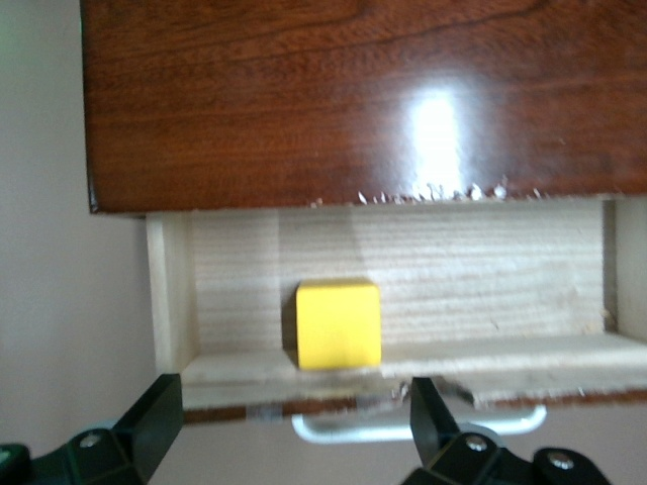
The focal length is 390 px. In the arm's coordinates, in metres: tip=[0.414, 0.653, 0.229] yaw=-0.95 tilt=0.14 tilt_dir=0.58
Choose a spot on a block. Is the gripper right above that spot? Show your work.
Block: at (340, 323)
Going straight down, the gripper lands at: (306, 347)
Gap right in the picture ≈ 0.021 m
Gap up in the picture ≈ 0.013 m
Picture right, in the arm's axes = (cos(yaw), sin(yaw)) = (cos(-0.95), sin(-0.95)) = (0.582, -0.813)
Picture up, in the arm's axes = (-sin(yaw), cos(yaw)) = (0.813, 0.582)
Move = gap right × picture right + gap up × picture up = 0.021 × (0.582, -0.813) + 0.013 × (0.813, 0.582) = (0.023, -0.010) m
Goal = tip + move = (0.414, 0.653) + (0.023, -0.010) = (0.437, 0.643) m
Length of the move = √(0.023² + (-0.010)²) = 0.025 m
Lined up (within 0.02 m)? 0.025 ≥ 0.02, so no
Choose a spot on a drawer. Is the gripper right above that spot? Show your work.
Drawer: at (455, 273)
Going straight down, the gripper lands at: (306, 347)
Gap right in the picture ≈ 0.105 m
Gap up in the picture ≈ 0.039 m
Picture right, in the arm's axes = (cos(yaw), sin(yaw)) = (cos(-0.95), sin(-0.95)) = (0.582, -0.813)
Picture up, in the arm's axes = (-sin(yaw), cos(yaw)) = (0.813, 0.582)
Move = gap right × picture right + gap up × picture up = 0.105 × (0.582, -0.813) + 0.039 × (0.813, 0.582) = (0.093, -0.063) m
Goal = tip + move = (0.414, 0.653) + (0.093, -0.063) = (0.507, 0.590) m
Length of the move = √(0.093² + (-0.063)²) = 0.112 m
Lined up (within 0.02 m)? 0.112 ≥ 0.02, so no
